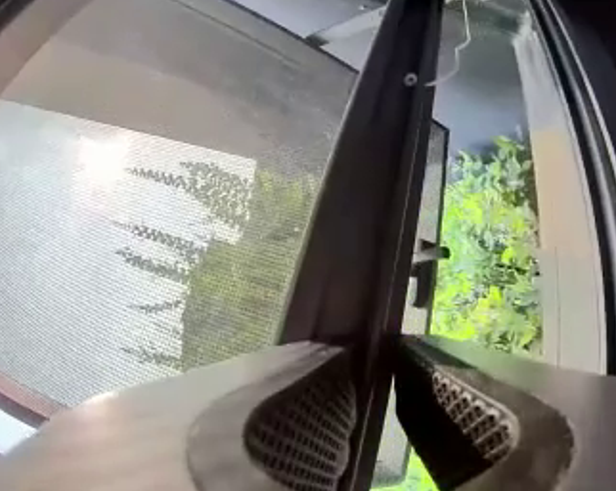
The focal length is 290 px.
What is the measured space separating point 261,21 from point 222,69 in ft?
0.376

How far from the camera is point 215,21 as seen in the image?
18.07 inches

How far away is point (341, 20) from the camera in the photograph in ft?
1.380

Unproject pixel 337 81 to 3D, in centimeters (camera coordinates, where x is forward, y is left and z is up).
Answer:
(51.1, -4.7, 32.2)

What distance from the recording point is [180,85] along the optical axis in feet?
1.396

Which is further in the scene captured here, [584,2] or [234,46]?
[234,46]

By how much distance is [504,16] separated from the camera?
0.966 ft

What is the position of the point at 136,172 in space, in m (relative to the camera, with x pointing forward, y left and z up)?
(0.390, 0.244, 0.093)

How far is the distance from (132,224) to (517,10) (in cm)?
64.3

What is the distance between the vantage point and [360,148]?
0.395 ft

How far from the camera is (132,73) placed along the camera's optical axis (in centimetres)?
40.1

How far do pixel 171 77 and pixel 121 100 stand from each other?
8.7 cm

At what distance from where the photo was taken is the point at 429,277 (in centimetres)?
46.3

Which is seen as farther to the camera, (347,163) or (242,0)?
(242,0)

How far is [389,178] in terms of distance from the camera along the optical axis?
0.390 ft

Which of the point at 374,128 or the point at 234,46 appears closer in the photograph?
the point at 374,128

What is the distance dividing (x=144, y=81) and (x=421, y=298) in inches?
22.65

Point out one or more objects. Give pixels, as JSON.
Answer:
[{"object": "mesh", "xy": [83, 260]}]
